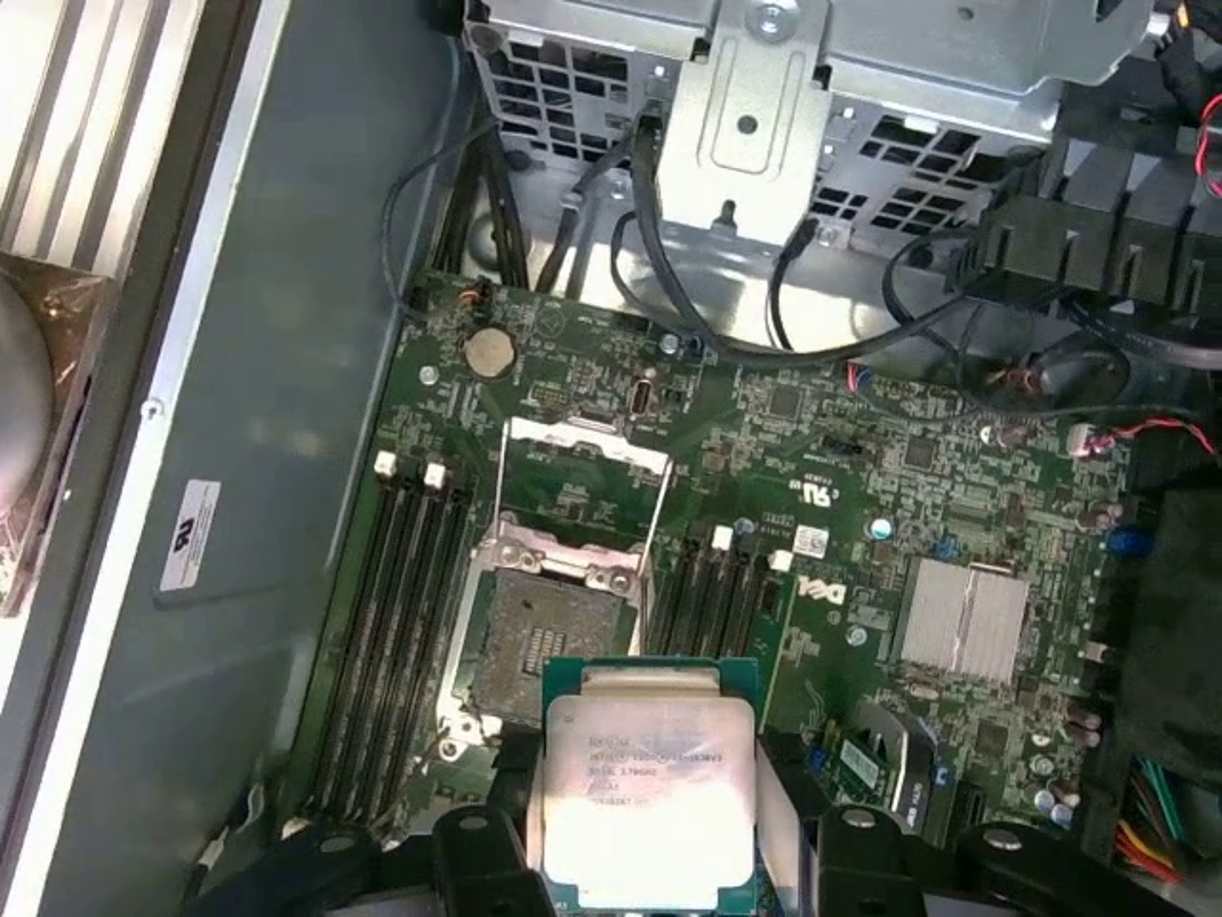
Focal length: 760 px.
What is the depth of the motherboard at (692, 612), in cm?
30.8
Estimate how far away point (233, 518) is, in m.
0.224
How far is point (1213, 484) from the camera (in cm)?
27.0
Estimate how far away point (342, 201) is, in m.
0.240
